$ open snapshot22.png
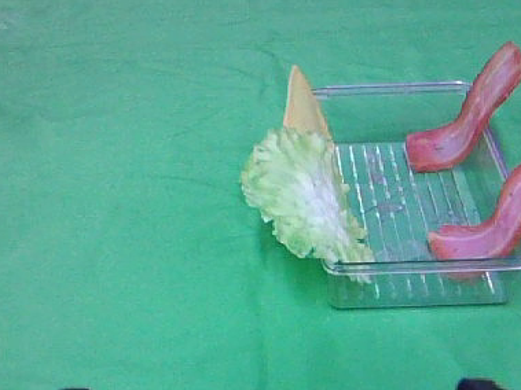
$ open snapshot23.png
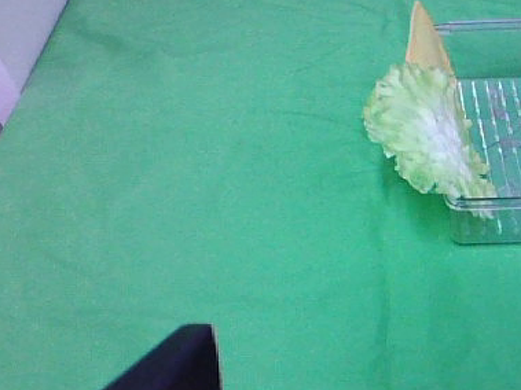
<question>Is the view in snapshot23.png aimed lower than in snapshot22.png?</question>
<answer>yes</answer>
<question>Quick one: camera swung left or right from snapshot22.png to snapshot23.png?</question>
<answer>left</answer>
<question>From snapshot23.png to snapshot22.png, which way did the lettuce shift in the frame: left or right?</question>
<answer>left</answer>
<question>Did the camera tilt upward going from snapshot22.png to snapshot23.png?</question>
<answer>no</answer>
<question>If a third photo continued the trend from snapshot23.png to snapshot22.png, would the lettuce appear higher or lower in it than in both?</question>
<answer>lower</answer>
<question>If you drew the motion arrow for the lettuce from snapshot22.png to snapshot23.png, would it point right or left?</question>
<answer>right</answer>
